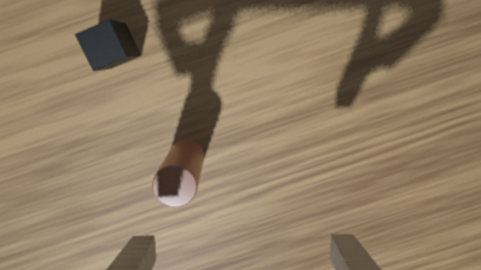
Question: Can you tell me how I should move the hand, sideways, vertically and forward or back, to get to the cylinder at [179, 173]?
[a] left by 1.3 in, up by 1.0 in, forward by 1.1 in [b] right by 1.3 in, up by 1.0 in, forward by 1.1 in [c] right by 1.3 in, down by 1.0 in, forward by 1.1 in [d] left by 1.3 in, down by 1.0 in, forward by 1.1 in
Answer: a

Question: How much should the end effector move right or left, up or down, and forward or back to get to the block at [107, 45]?
[a] left by 2.7 in, down by 3.5 in, forward by 1.8 in [b] right by 2.7 in, down by 3.5 in, forward by 1.8 in [c] left by 2.7 in, up by 3.5 in, forward by 1.8 in [d] right by 2.7 in, up by 3.5 in, forward by 1.8 in
Answer: c

Question: The spot at [382, 198] - right of the hand or not?
[a] No [b] Yes
Answer: b

